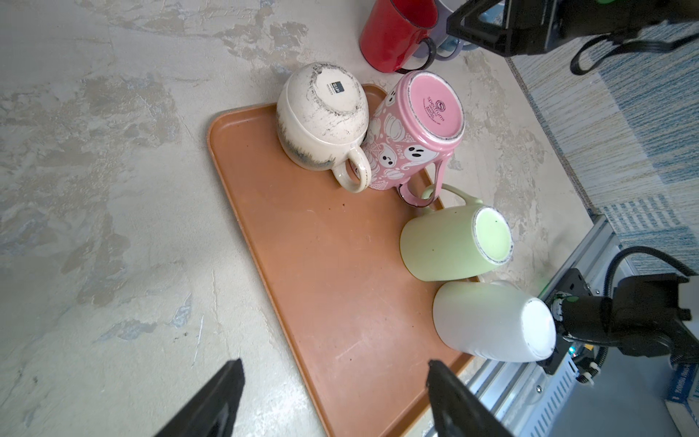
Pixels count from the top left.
Query: Suppose the cream mug at column 321, row 105 is moved to where the white mug at column 493, row 322 now sits. Which way does it go in the image, left or right? Format: JSON
Result: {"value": "right"}
Query: Assuming the lens faces north, is the cream mug at column 321, row 105 east or west of the green mug at column 455, row 241? Format: JSON
Result: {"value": "west"}
Query: Suppose the picture is shown in a mirror. Does the white mug at column 493, row 322 then appear on the left? Format: JSON
Result: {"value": "yes"}
